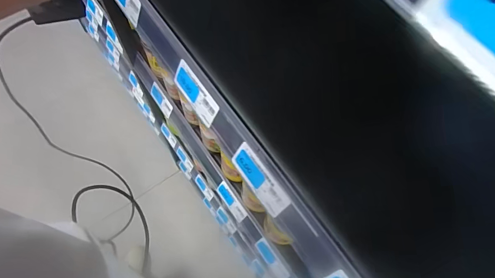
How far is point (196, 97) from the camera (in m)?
0.399
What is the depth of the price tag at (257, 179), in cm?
36.1
